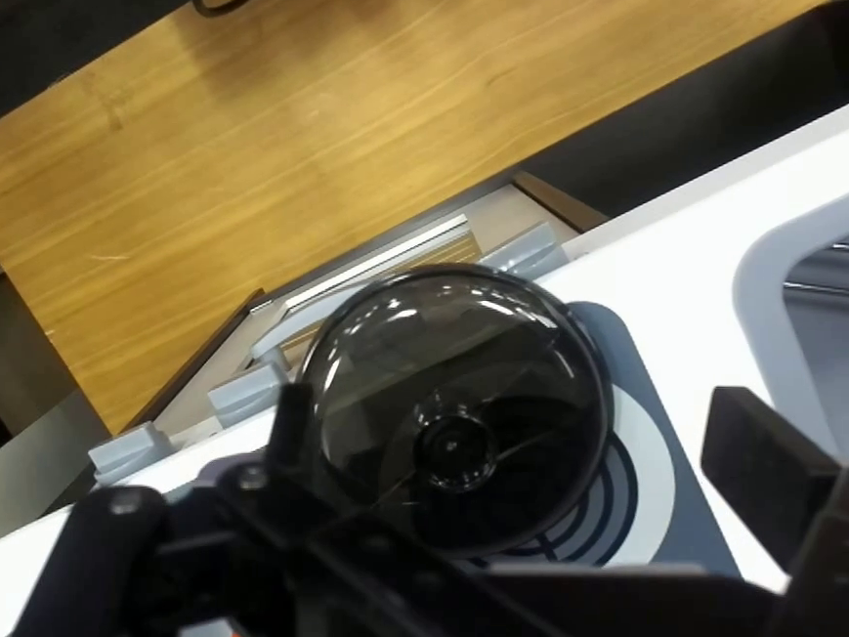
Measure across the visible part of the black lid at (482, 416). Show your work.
Actual span ≈ 11.9 cm
Endpoints: (313, 341), (596, 467)
Span in pixels = √((596 − 313)² + (467 − 341)²) = 310 px
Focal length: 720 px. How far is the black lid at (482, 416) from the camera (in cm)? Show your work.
Depth = focal length × actual span ÷ span in pixels = 720 × 11.9 ÷ 310 = 27.6 cm
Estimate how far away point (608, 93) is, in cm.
72.9
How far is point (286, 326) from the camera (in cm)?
39.4
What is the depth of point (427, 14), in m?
0.72
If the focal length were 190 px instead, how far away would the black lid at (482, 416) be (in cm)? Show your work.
Depth = focal length × actual span ÷ span in pixels = 190 × 11.9 ÷ 310 = 7.3 cm
